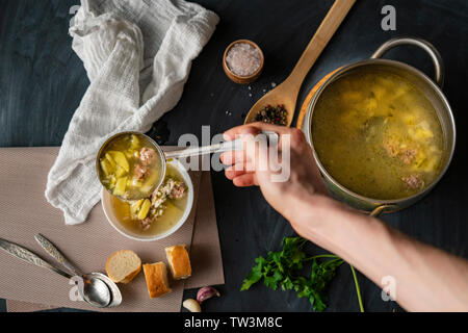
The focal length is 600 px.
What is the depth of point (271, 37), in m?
0.994
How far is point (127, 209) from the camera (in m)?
0.943
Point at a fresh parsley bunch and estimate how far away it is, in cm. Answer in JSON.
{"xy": [291, 269], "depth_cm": 95.8}
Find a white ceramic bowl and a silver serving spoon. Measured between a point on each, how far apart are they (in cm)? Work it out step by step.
White ceramic bowl: pixel (153, 237), depth ≈ 92.6 cm
Silver serving spoon: pixel (87, 281), depth ≈ 95.3 cm
Gap in the image plane ≈ 12.9 cm
Depth gap = 95.3 − 92.6 = 2.7 cm
Distance = √(gap in the image plane² + depth gap²) = √(12.9² + 2.7²) = 13.2 cm
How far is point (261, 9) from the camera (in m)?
0.998
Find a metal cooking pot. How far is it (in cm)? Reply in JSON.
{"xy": [429, 94], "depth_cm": 88.1}
